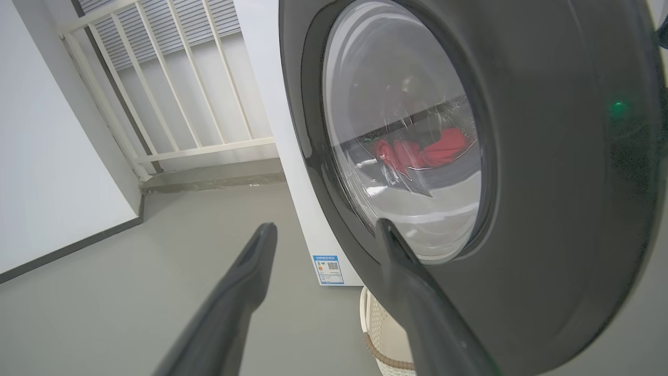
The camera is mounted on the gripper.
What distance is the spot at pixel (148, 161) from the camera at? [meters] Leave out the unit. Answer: 1.459
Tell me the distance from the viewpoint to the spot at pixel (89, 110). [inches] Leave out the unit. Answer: 44.2
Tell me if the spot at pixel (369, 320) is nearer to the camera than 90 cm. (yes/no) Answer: Yes.
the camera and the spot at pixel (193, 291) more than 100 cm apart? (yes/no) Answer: No.
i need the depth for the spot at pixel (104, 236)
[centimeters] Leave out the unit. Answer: 117.8
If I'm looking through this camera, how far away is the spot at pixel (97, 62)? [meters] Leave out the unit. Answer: 1.183
